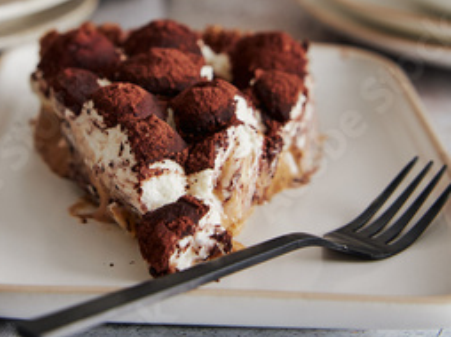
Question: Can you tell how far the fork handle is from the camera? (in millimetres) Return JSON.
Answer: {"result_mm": 447}

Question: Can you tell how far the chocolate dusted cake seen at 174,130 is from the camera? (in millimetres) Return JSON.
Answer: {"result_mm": 520}

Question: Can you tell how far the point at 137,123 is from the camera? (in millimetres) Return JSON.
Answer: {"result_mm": 506}

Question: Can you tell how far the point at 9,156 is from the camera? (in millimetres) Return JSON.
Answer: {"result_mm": 572}

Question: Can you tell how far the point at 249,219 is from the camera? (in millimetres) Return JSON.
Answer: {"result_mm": 524}

